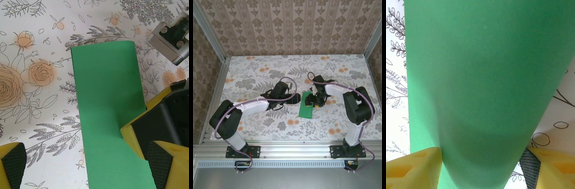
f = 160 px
need to line the fingers up with the green strip at pixel (109, 97), which way, left or right? Answer in a sentence. Answer: The lateral correction needed for the green strip at pixel (109, 97) is to the right.
Question for the scene: gripper goes 4 centimetres ahead in its facing direction — is the green strip at pixel (109, 97) still beyond it? True or false? Answer: true
